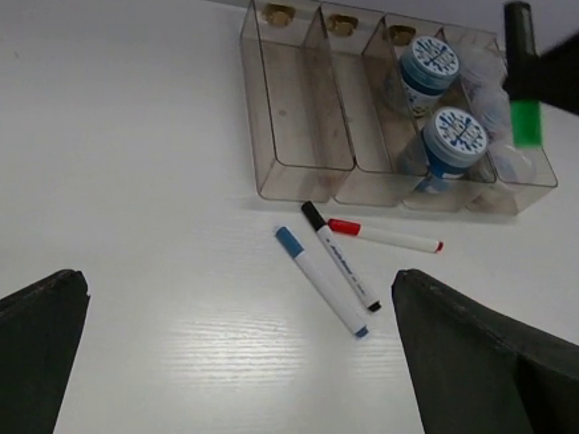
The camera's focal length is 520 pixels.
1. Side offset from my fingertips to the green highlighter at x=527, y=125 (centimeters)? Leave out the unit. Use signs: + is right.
19
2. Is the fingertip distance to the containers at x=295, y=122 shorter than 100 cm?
Yes.
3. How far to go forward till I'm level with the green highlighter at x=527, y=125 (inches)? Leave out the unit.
8
